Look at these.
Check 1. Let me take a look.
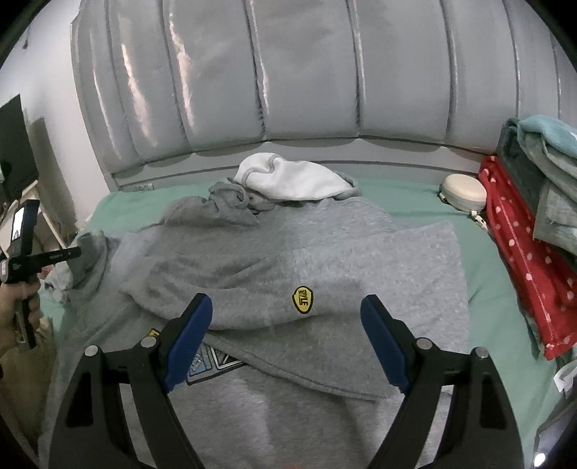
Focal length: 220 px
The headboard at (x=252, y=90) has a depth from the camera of 0.313 meters.
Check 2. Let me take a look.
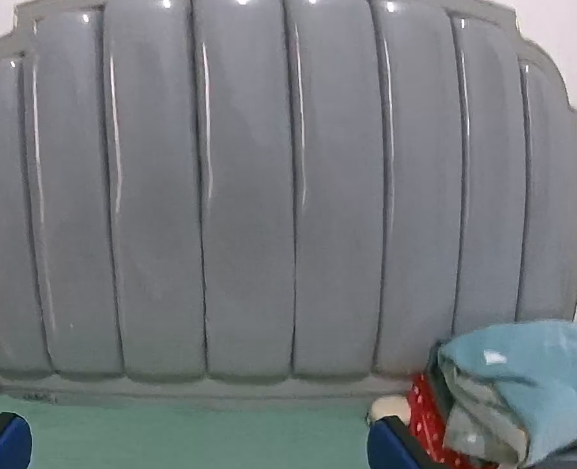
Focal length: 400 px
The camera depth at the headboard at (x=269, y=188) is 0.676 meters.
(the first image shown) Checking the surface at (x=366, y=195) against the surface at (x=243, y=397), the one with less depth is the surface at (x=243, y=397).
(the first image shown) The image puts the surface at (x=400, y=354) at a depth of 0.065 meters.
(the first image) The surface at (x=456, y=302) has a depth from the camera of 0.178 meters.
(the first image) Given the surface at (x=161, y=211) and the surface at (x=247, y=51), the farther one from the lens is the surface at (x=161, y=211).
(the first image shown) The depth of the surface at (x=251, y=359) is 0.184 meters.
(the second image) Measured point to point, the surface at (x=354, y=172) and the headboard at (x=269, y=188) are 0.150 meters apart.
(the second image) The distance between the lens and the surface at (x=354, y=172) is 0.681 meters.
